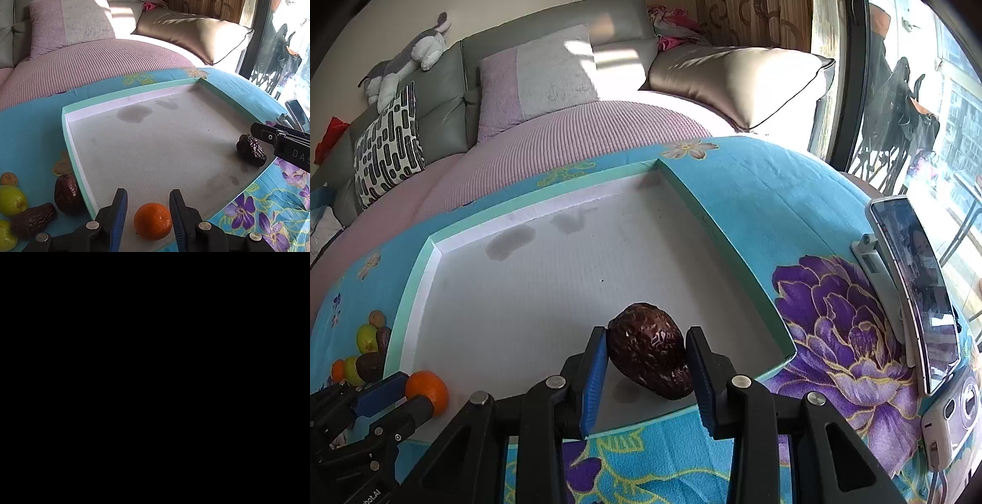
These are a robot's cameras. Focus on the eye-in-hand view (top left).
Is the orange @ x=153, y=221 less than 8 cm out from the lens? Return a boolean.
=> False
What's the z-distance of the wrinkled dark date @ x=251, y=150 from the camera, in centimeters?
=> 21.4 cm.
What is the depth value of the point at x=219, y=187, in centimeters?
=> 19.2 cm.
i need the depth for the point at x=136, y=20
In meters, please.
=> 0.858 m.
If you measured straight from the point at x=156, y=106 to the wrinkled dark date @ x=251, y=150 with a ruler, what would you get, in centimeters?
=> 17.7 cm.
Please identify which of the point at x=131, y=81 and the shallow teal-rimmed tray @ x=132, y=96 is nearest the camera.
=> The shallow teal-rimmed tray @ x=132, y=96.
